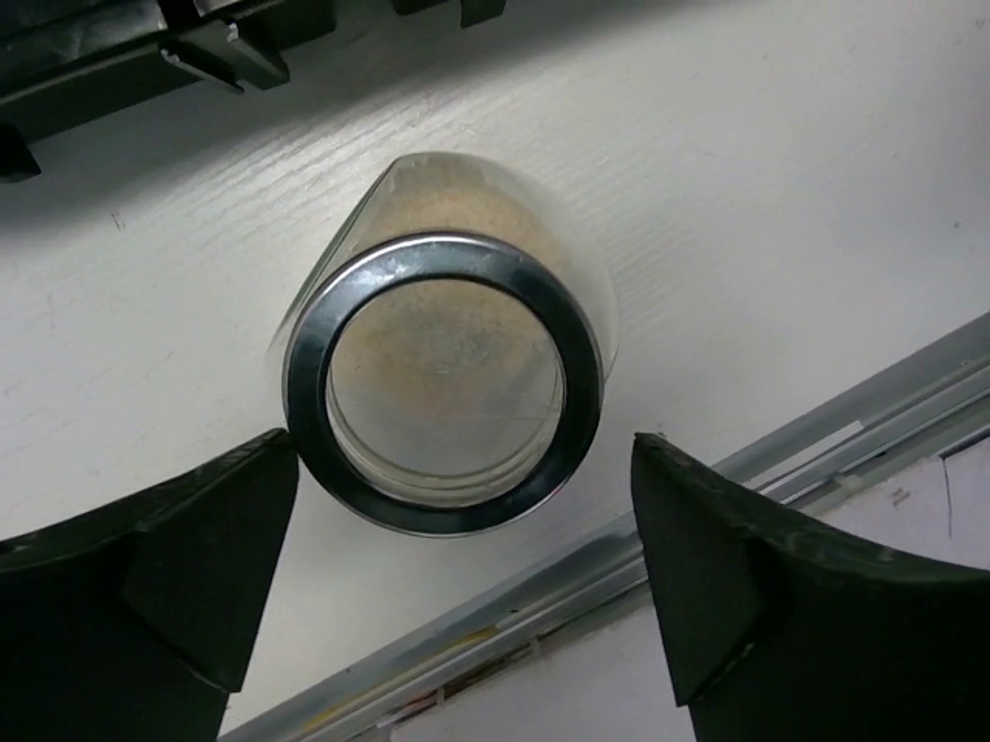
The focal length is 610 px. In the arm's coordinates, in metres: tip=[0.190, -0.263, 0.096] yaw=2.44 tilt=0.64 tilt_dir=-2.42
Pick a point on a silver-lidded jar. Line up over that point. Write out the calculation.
Silver-lidded jar: at (483, 255)
Where the gripper would land: (447, 362)
Gap right in the image: about 0.004 m
Gap up in the image: about 0.047 m
Image right, in the arm's axes = (cos(yaw), sin(yaw)) = (cos(2.44), sin(2.44)) = (-0.764, 0.645)
Image up, in the arm's axes = (-sin(yaw), cos(yaw)) = (-0.645, -0.764)
Move = gap right * image right + gap up * image up = 0.004 * (-0.764, 0.645) + 0.047 * (-0.645, -0.764) = (-0.033, -0.033) m
New position = tip + move = (0.190, -0.263) + (-0.033, -0.033) = (0.157, -0.296) m
Length of the move = sqrt((-0.033)^2 + (-0.033)^2) = 0.047 m
Lined up before the move (within 0.02 m)? 0.047 >= 0.02, so no
